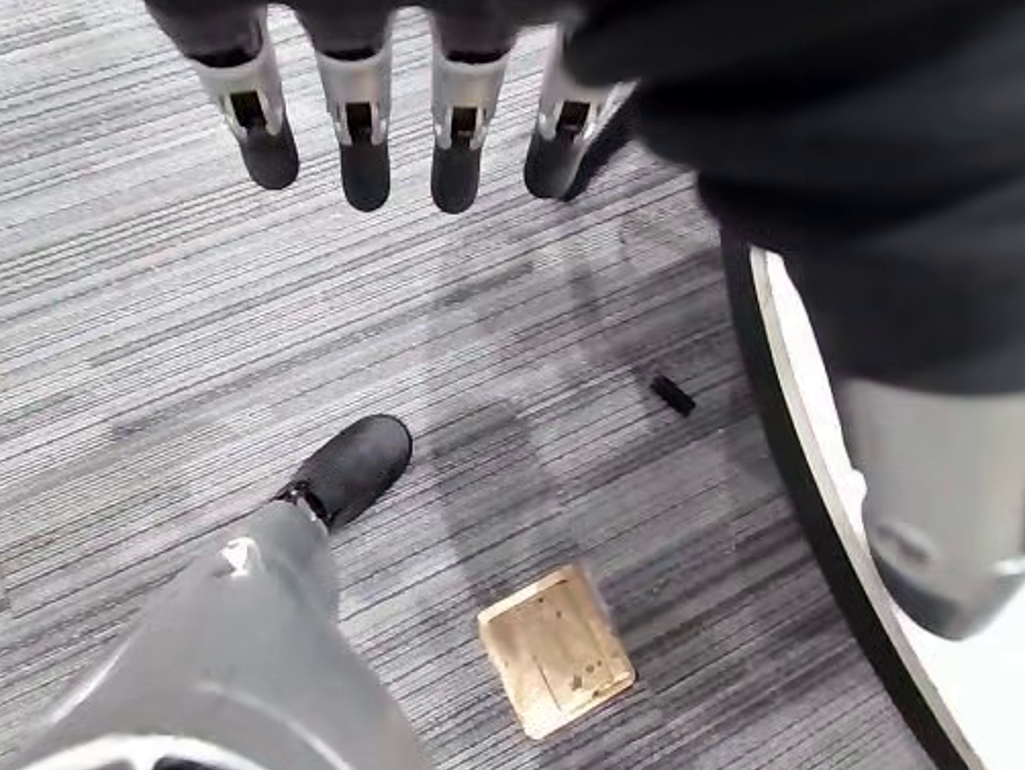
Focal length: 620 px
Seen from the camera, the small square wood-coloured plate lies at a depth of 0.529 m.
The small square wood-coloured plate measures 0.102 m across.
